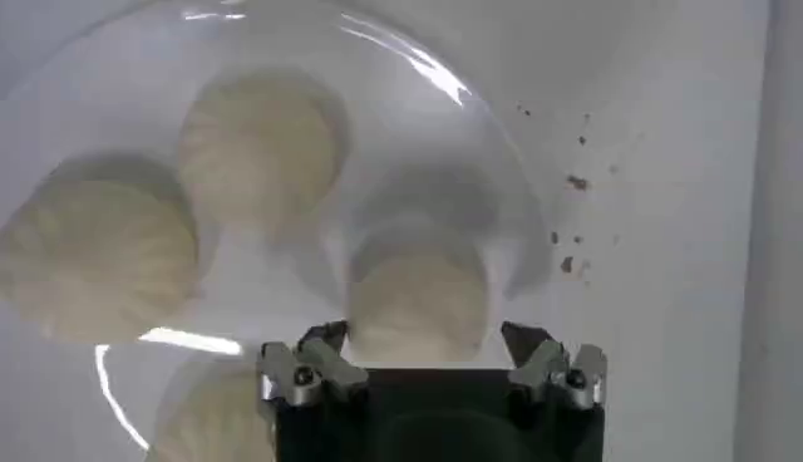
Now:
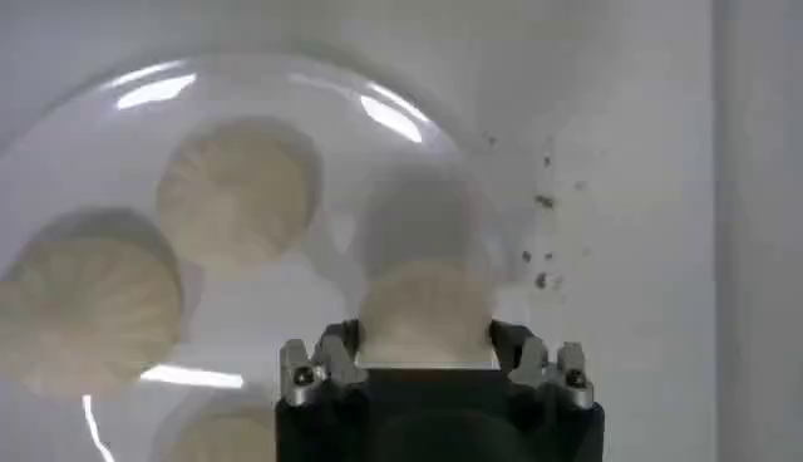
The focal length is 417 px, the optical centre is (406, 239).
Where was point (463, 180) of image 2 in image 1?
[497, 153]
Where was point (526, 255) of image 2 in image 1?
[554, 236]
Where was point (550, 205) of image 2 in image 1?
[582, 186]
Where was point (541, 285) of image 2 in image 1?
[567, 269]
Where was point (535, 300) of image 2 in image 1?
[559, 284]
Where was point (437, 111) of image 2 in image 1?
[476, 78]
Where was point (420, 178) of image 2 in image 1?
[453, 148]
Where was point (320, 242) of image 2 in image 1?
[343, 207]
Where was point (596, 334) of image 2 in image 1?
[617, 324]
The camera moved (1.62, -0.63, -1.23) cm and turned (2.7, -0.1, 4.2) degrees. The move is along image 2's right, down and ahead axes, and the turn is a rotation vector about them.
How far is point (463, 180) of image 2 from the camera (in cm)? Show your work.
Match in image 1: (497, 153)
Lens distortion: small
With the camera's turn undone = (497, 153) rotated by (-2.7, 0.1, -4.2) degrees = (491, 167)
Shift in x = 491 - 463 = 28 px
Pixels from centre = 491 - 406 = 85 px
Depth = (focal length * move right - pixels from centre * move ahead) / shift = (417 * 1.62 - 85 * (-1.23)) / 28 = (675.54 - (-104.55)) / 28 = 780.09 / 28 = 27.9 cm
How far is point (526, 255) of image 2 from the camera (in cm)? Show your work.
Match in image 1: (554, 236)
Lens distortion: small
With the camera's turn undone = (554, 236) rotated by (-2.7, 0.1, -4.2) degrees = (555, 245)
Shift in x = 555 - 526 = 29 px
Pixels from centre = 555 - 406 = 149 px
Depth = (focal length * move right - pixels from centre * move ahead) / shift = (417 * 1.62 - 149 * (-1.23)) / 29 = (675.54 - (-183.27)) / 29 = 858.81 / 29 = 29.6 cm
